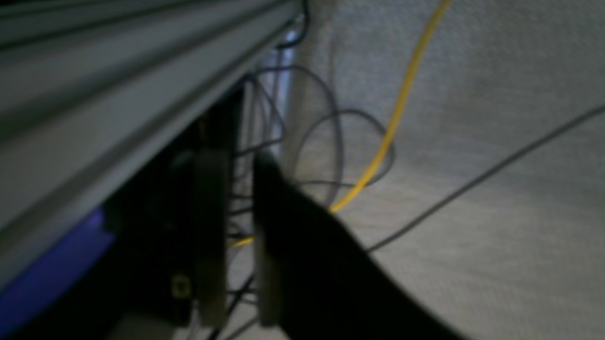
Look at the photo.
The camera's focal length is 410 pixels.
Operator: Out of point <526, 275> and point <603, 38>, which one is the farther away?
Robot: point <526, 275>
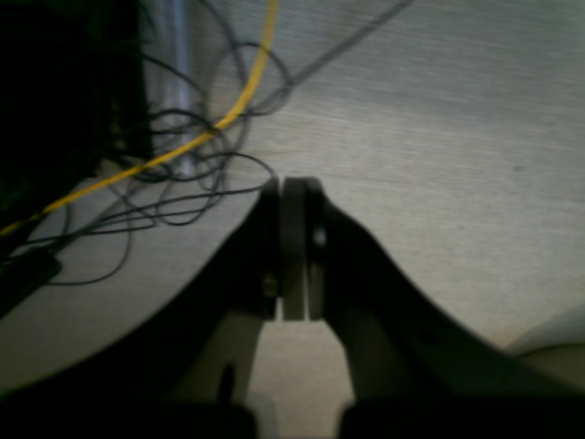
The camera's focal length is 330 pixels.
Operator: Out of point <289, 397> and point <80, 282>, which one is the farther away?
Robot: point <289, 397>
